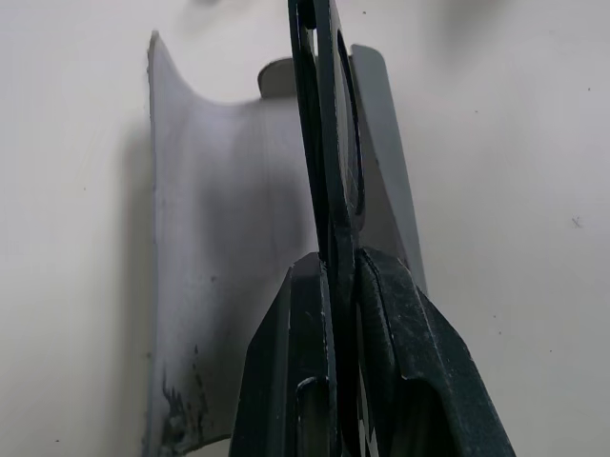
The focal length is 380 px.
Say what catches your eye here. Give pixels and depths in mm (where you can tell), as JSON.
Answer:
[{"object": "glasses", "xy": [329, 143]}, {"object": "case", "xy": [219, 247], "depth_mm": 146}]

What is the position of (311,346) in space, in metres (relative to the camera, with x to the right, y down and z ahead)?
(0.001, 0.019, 0.063)

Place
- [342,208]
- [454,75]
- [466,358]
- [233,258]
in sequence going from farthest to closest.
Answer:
[454,75] → [233,258] → [342,208] → [466,358]

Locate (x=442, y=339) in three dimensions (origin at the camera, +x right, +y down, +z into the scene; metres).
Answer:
(0.023, 0.019, 0.064)

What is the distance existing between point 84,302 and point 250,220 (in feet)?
0.263

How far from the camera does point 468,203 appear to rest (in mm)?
161

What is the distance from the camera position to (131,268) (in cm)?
16.1

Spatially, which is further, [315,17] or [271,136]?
[271,136]

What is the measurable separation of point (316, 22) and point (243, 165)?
3.41 inches

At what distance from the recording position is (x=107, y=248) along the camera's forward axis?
0.167 meters

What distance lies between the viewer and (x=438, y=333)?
0.212 ft

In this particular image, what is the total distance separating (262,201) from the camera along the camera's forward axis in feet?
0.516

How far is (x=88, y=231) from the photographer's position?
170 mm

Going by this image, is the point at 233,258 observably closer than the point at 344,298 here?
No

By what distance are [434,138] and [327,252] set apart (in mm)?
113

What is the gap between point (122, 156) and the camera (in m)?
0.181

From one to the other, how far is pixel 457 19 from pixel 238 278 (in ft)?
0.557

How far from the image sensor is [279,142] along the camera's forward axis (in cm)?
17.7
